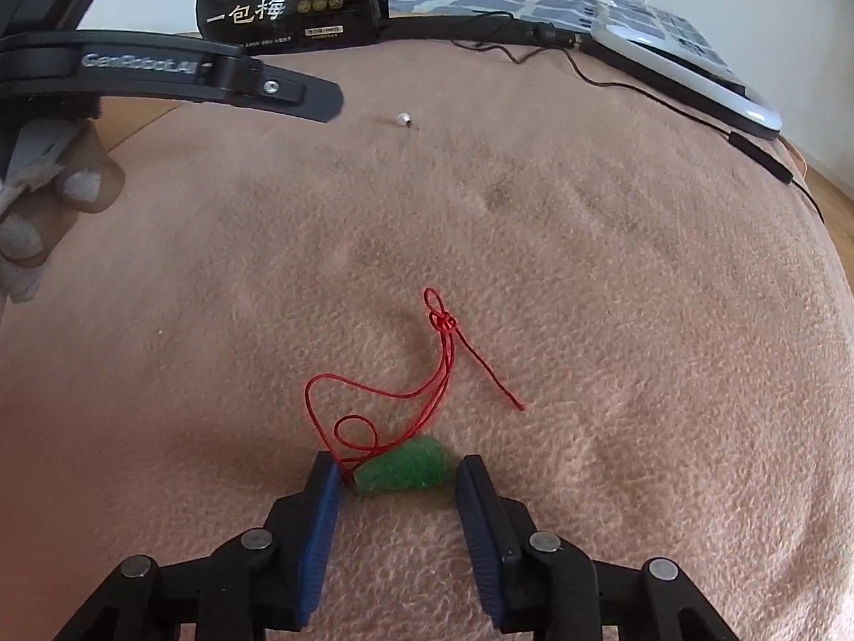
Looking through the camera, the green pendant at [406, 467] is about 11.9 centimeters away.
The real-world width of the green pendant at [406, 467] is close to 1.4 centimeters.
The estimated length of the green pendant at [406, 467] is 2.9 centimeters.
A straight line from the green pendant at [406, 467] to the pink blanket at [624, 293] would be 11.3 centimeters long.
